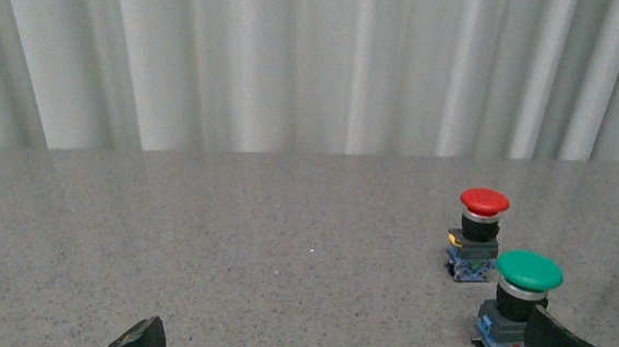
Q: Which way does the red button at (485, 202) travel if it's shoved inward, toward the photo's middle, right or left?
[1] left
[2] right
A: [1] left
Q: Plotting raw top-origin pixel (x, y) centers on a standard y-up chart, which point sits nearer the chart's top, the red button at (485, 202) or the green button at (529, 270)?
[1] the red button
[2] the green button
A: [2] the green button
